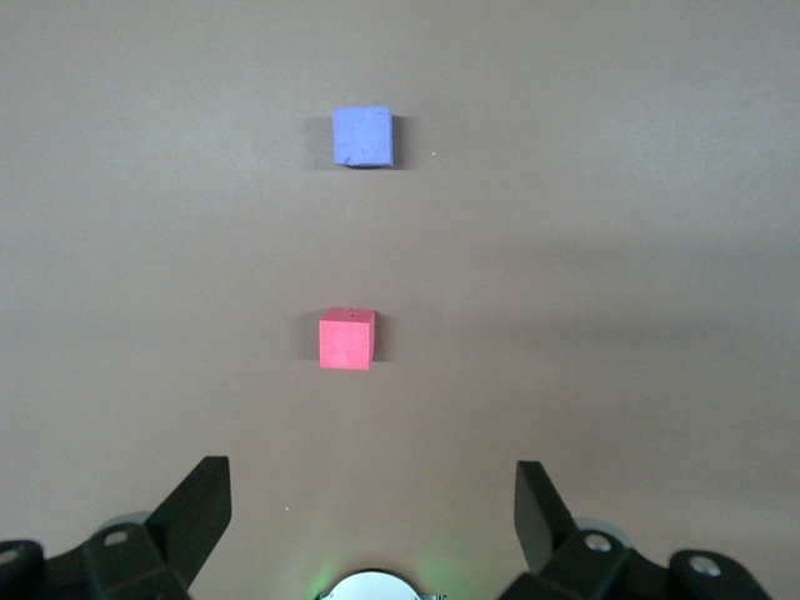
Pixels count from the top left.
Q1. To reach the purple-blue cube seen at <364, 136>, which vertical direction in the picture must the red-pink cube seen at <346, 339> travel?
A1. Up

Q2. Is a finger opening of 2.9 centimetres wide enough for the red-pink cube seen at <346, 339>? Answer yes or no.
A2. No

